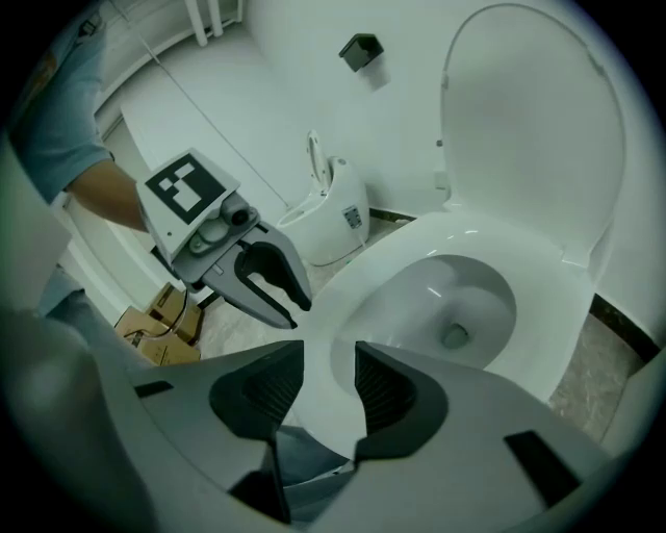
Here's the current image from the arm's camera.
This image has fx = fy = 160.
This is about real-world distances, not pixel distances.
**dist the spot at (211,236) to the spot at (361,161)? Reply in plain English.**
The spot at (361,161) lies at a distance from the spot at (211,236) of about 1238 millimeters.

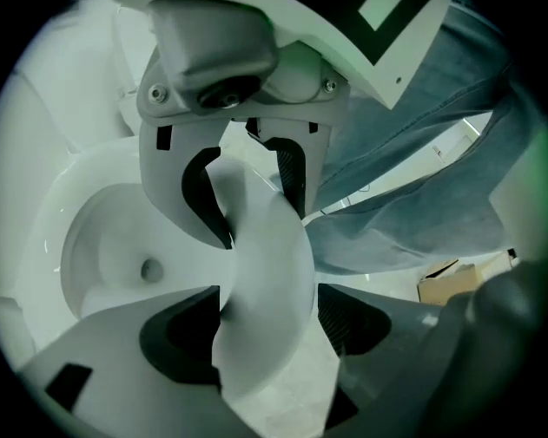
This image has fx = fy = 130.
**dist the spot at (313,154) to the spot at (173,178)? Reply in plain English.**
The spot at (173,178) lies at a distance from the spot at (313,154) of about 98 millimeters.

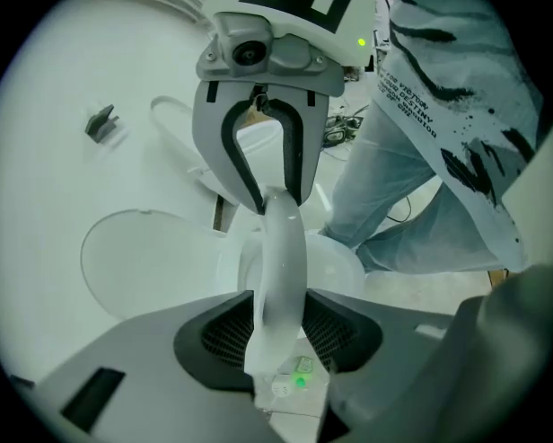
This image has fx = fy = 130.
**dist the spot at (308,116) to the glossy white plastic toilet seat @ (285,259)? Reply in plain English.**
The glossy white plastic toilet seat @ (285,259) lies at a distance from the spot at (308,116) of about 108 millimeters.

